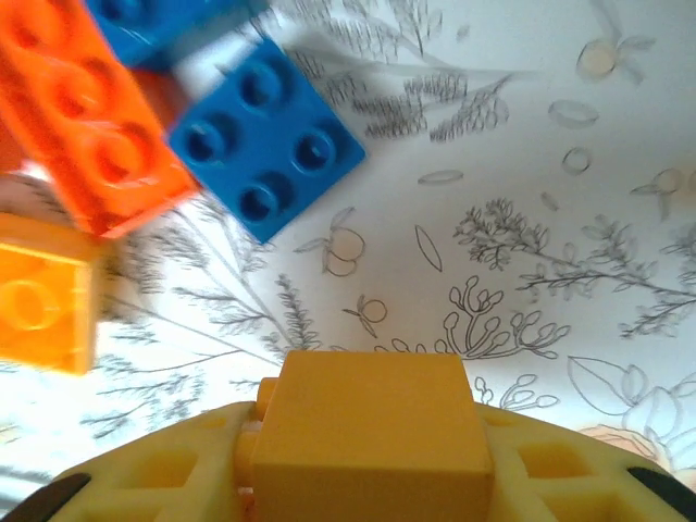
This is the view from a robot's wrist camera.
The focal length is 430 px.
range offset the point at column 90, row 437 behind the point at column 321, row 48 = 38 millimetres
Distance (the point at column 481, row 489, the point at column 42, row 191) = 126 millimetres
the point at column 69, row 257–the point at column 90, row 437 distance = 75 millimetres
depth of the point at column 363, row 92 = 102 millimetres
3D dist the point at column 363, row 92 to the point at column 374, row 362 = 63 millimetres
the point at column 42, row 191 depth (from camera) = 114 millimetres
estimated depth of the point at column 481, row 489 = 65 millimetres
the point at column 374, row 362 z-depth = 85 millimetres
